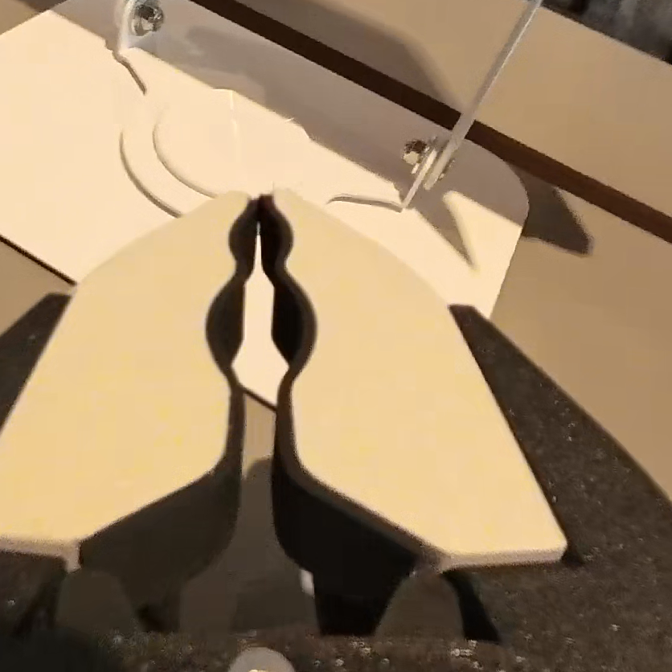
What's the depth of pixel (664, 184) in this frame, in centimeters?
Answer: 32.8 cm.
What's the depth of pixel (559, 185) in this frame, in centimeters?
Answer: 31.0 cm.
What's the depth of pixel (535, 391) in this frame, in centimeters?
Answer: 8.9 cm.
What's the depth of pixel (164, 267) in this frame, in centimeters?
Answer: 9.9 cm.
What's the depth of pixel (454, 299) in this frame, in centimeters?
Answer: 24.0 cm.
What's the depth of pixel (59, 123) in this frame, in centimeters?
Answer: 22.6 cm.
